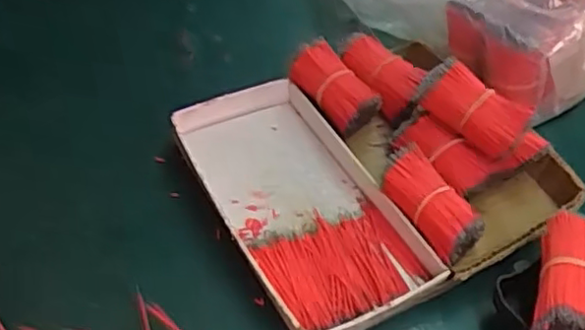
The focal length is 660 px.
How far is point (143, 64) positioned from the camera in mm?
495

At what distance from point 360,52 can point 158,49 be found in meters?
0.157

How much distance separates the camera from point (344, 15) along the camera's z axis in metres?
0.540

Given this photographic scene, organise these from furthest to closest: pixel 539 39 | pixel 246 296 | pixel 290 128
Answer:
pixel 290 128 → pixel 539 39 → pixel 246 296

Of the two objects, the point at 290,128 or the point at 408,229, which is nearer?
the point at 408,229

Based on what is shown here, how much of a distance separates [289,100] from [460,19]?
132 millimetres

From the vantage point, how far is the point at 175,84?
477mm

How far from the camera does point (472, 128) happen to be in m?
0.397

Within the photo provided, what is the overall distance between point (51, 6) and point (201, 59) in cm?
13.0

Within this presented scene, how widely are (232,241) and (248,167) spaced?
7.2 centimetres

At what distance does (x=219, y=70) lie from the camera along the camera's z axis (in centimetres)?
49.0

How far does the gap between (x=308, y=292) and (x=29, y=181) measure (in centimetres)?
20.0

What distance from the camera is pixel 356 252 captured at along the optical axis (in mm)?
386

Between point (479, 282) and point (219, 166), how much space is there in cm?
17.9

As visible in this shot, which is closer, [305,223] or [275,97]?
[305,223]

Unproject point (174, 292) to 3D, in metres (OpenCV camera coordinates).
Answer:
(-0.067, 0.072, 0.375)

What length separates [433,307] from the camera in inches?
14.88

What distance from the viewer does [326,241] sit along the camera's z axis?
1.270 ft

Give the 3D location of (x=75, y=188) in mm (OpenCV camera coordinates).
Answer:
(-138, 15, 423)

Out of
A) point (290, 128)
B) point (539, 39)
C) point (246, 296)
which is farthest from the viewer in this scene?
point (290, 128)

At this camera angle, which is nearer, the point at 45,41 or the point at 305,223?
the point at 305,223

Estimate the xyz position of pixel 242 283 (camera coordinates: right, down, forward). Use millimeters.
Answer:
(-28, 67, 374)

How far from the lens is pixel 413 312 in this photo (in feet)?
1.227
